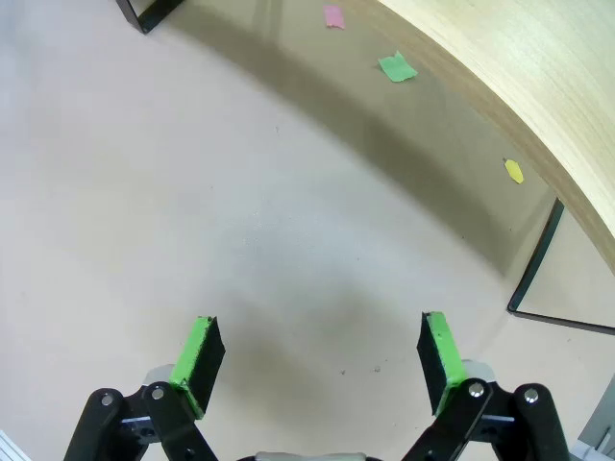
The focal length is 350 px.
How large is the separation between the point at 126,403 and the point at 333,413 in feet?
0.62

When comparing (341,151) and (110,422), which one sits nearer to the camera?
(110,422)

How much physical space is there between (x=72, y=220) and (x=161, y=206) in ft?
0.26

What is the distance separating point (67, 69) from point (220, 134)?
0.17 metres

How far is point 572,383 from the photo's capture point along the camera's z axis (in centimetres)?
26.3

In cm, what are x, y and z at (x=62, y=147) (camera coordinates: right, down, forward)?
(-20.2, -7.4, 23.0)

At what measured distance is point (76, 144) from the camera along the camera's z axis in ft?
0.76

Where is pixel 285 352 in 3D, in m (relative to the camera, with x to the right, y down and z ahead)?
(-0.015, 0.084, 0.239)

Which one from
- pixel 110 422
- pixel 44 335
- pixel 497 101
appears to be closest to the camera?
pixel 110 422

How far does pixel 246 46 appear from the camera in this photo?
0.25 m

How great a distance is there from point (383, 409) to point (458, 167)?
0.20m

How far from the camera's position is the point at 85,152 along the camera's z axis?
232 mm

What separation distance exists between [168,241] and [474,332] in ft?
0.82

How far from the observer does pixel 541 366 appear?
0.26m

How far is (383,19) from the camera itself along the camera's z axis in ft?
0.33

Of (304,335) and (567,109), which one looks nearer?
(567,109)

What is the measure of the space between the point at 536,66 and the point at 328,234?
6.97 inches

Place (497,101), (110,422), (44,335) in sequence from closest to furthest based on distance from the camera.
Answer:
1. (110,422)
2. (497,101)
3. (44,335)

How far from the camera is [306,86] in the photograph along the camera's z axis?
0.25 metres

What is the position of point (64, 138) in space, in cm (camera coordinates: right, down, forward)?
(-20.1, -8.1, 23.1)

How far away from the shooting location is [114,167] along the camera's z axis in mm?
234

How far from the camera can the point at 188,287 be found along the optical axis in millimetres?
235

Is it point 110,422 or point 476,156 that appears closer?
point 110,422
